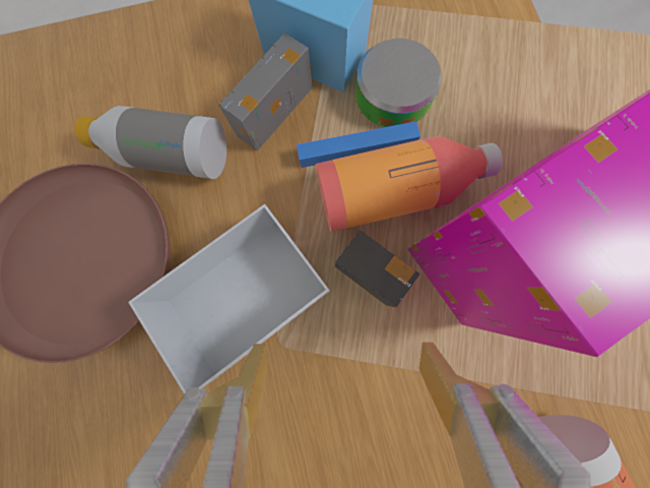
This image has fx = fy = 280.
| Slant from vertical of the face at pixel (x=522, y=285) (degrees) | 0 |
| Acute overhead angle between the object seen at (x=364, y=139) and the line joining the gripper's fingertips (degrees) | 11 |
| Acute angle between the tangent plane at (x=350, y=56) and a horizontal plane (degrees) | 90 |
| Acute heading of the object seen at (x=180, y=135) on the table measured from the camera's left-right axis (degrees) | 9 |
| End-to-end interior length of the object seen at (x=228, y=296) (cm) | 13.1 |
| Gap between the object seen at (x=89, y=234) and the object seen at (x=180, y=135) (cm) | 0.6 |
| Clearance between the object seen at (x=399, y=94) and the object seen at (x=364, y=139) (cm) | 0.4 |
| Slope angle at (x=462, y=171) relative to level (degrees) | 39 |
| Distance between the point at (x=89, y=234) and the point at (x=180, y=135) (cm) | 14.8 |
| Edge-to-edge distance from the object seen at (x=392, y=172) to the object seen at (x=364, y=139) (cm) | 1.5 |
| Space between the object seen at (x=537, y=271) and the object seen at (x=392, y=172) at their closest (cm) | 1.2 |
